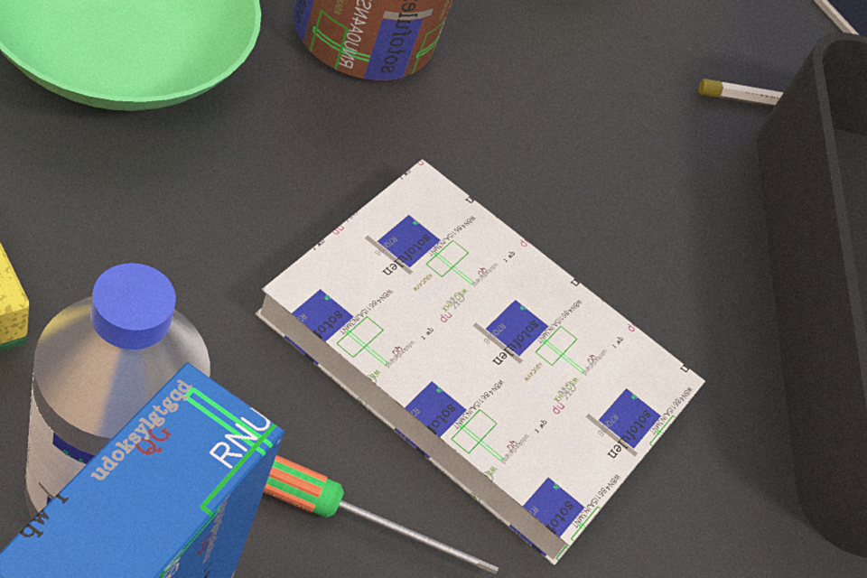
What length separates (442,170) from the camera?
804 mm

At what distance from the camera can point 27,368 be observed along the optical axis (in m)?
0.660

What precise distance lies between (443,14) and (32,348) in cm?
30.7

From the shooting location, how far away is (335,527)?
0.654 metres

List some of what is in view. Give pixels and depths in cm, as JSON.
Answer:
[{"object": "book", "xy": [481, 355], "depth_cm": 70.6}]

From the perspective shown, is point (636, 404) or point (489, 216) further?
point (489, 216)

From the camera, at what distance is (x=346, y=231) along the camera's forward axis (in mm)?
730

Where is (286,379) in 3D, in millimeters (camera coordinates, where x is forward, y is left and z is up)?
(694, 73, -45)

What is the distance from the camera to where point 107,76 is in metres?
0.773

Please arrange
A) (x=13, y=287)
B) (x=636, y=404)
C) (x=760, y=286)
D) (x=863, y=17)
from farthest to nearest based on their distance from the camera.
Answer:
(x=863, y=17) → (x=760, y=286) → (x=636, y=404) → (x=13, y=287)

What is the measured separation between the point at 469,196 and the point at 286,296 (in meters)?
0.129

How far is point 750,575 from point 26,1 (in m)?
0.496

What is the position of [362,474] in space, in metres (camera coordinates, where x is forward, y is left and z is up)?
(0.674, 0.034, -0.089)

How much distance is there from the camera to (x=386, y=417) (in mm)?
694

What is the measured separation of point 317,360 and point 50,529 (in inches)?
11.65

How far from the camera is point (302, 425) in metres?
0.681

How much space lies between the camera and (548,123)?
84.9cm

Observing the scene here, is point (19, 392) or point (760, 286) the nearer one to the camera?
point (19, 392)
